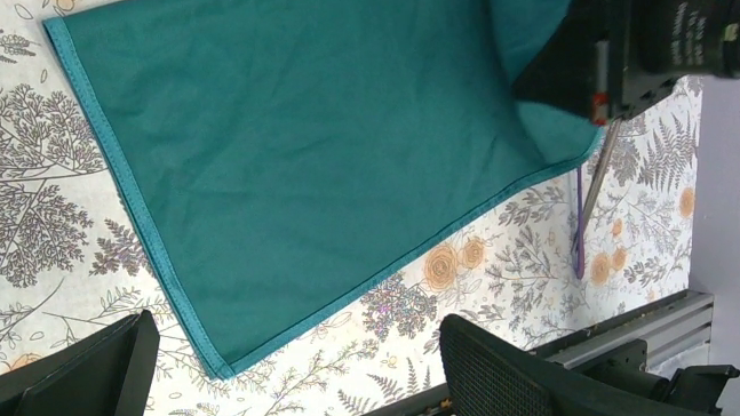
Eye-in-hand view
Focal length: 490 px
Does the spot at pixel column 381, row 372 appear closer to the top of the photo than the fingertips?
no
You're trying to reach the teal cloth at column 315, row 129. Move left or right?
right
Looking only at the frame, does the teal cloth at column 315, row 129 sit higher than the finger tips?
yes
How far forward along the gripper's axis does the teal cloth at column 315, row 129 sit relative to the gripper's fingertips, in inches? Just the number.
8.2
